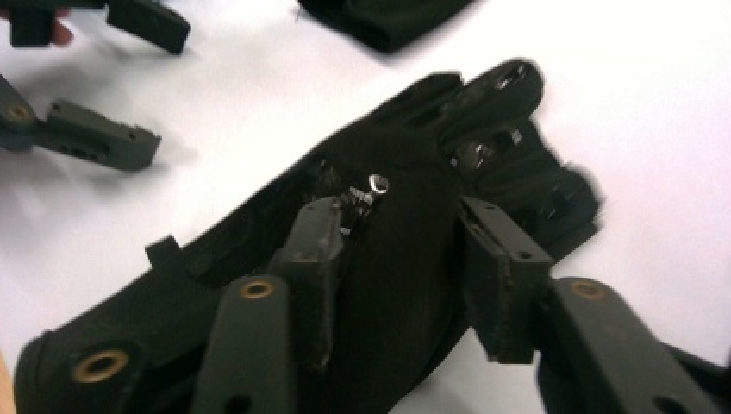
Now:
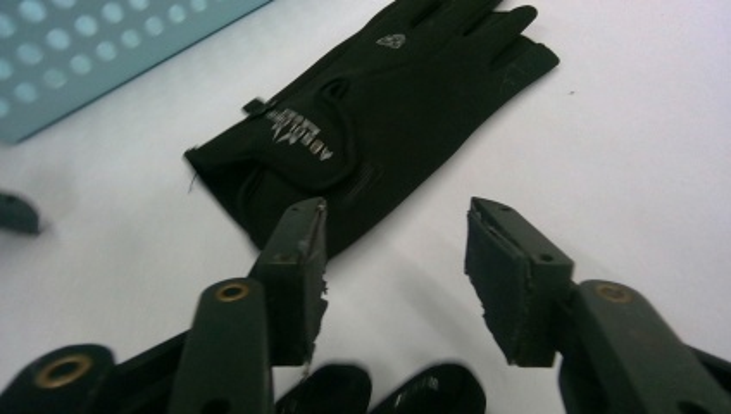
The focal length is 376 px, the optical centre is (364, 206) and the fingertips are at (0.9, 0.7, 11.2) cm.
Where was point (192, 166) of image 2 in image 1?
[297, 2]
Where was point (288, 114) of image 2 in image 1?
out of view
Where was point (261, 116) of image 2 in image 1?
out of view
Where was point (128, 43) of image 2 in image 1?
out of view
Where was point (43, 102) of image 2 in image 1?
out of view
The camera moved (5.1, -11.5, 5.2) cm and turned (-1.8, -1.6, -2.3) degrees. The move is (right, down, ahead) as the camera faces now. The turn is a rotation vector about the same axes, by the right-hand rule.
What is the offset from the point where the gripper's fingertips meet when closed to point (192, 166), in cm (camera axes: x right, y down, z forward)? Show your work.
Match in image 1: (297, 2)
Lens distortion: small
With the camera's turn undone = (297, 2) rotated by (1.8, 1.6, 2.3) degrees = (315, -15)
Parallax in y = -15 - 166 = -181 px
Pixels from centre = -15 - 206 = -221 px
Depth = (focal length · move down - pixels from centre · move ahead) / parallax = (376 · (-11.5) - (-221) · 5.2) / (-181) = (-4324 - (-1149.2)) / (-181) = -3174.8 / (-181) = 17.5 cm
Right of the camera = (x - centre x) · depth / focal length = (192 - 364) · 17.5 / 376 = -8.0 cm
Down from the camera = (y - centre y) · depth / focal length = (166 - 206) · 17.5 / 376 = -1.9 cm
Offset = (right, down, depth) - fingertips = (-8.0, -1.9, 17.5) - (0.9, 0.7, 11.2) = (-8.9, -2.6, 6.3) cm
Would the fingertips close on that exact spot? no
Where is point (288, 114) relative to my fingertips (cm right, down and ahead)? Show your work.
Match in image 1: out of view, so can't triangulate
Estimated depth ≈ 16.8 cm
Right of the camera = (x - centre x) · depth / focal length = (288 - 364) · 16.8 / 376 = -3.4 cm
Down from the camera = (y - centre y) · depth / focal length = (114 - 206) · 16.8 / 376 = -4.1 cm
Offset = (right, down, depth) - fingertips = (-3.4, -4.1, 16.8) - (0.9, 0.7, 11.2) = (-4.3, -4.8, 5.6) cm
Would the fingertips close on that exact spot? no
